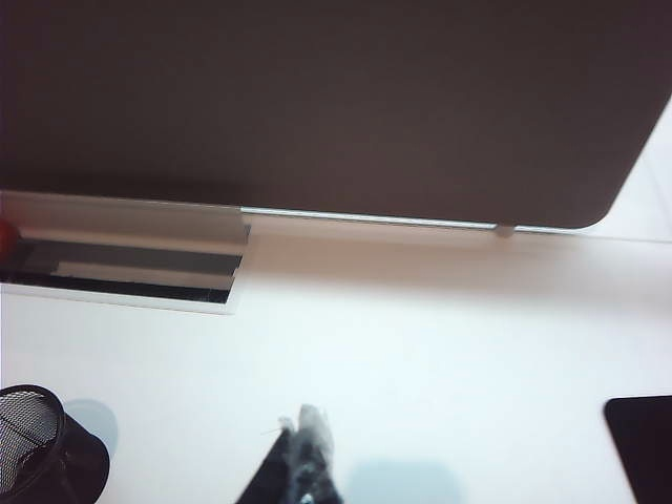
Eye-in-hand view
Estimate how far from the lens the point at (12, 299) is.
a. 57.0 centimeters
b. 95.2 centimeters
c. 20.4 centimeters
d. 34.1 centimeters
a
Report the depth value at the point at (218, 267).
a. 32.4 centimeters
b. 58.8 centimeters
b
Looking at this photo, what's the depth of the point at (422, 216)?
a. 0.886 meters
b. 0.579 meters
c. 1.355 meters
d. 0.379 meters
b
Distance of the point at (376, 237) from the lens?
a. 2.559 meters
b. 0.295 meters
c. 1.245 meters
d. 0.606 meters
d
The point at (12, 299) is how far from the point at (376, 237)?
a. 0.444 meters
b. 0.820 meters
a
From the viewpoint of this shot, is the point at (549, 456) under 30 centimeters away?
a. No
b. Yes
a
